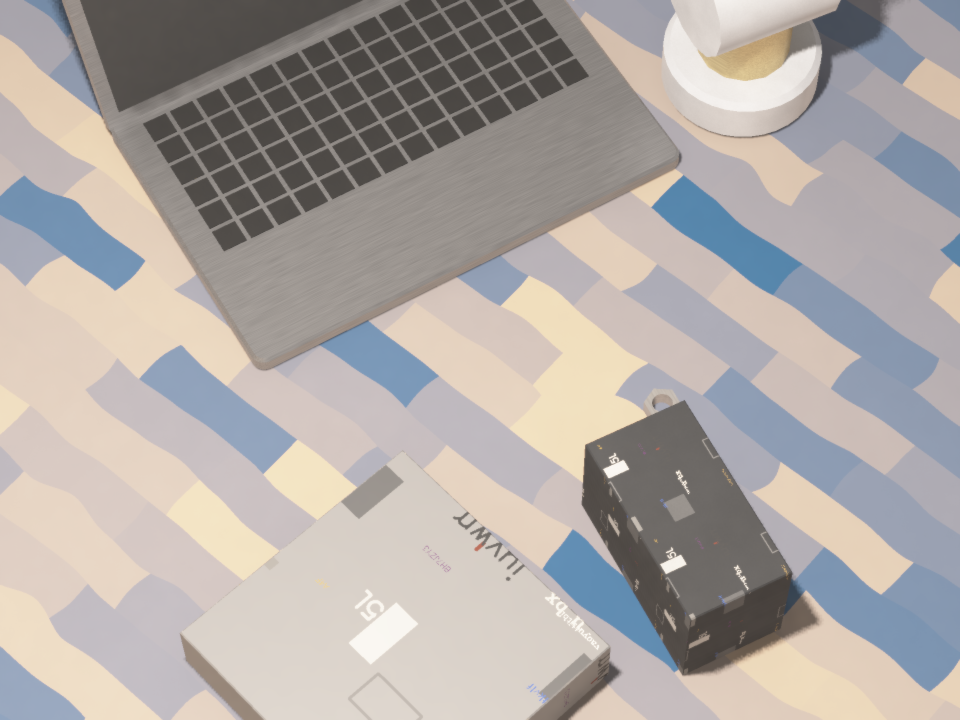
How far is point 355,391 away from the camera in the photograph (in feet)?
5.298

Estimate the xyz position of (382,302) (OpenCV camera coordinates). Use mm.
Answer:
(-59, -35, 1634)

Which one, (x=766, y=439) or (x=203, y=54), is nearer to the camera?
(x=766, y=439)

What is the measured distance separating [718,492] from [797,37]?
13.99 inches

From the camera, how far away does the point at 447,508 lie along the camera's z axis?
1.531 meters

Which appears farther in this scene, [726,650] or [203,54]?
[203,54]

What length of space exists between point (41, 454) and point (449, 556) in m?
0.262

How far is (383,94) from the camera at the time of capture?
5.612 feet

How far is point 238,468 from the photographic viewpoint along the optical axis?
1.589 metres

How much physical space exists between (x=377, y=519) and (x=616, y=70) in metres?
0.367

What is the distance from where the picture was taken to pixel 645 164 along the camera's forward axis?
168.3 centimetres

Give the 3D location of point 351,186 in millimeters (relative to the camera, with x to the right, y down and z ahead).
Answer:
(-80, -108, 1675)

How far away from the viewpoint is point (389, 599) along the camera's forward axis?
1.502 metres

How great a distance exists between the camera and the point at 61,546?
1563 millimetres

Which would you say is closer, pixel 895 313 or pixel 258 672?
pixel 258 672

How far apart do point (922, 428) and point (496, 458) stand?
0.836 feet

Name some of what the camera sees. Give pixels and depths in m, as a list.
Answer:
- box (395, 620): 1.495 m

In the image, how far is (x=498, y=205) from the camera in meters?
1.668
